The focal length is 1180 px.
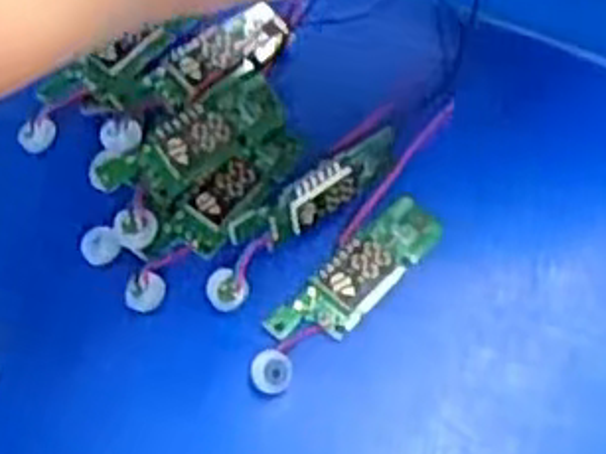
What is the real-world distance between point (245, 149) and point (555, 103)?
0.076 m

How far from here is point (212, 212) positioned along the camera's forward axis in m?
0.242

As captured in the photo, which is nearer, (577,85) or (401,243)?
(401,243)

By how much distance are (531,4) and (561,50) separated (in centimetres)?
1.3

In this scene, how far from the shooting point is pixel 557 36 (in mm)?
267

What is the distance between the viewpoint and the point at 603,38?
264 millimetres

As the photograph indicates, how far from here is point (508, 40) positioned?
0.270m

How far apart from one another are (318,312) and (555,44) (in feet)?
0.285

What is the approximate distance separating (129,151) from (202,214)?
0.019 m

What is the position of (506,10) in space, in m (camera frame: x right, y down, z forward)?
(0.046, -0.049, 0.267)

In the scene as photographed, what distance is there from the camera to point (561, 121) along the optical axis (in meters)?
0.274

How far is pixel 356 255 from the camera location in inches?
9.37

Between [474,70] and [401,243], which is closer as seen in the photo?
[401,243]

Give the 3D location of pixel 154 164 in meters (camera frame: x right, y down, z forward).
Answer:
(-0.030, -0.013, 0.241)

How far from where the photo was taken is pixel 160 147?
9.51 inches

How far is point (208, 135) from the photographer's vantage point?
245 mm

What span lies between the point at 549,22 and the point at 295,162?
0.220 feet

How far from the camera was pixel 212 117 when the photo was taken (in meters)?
0.246

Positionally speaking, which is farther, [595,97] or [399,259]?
[595,97]

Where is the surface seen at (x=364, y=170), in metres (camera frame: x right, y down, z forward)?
(0.013, -0.012, 0.245)
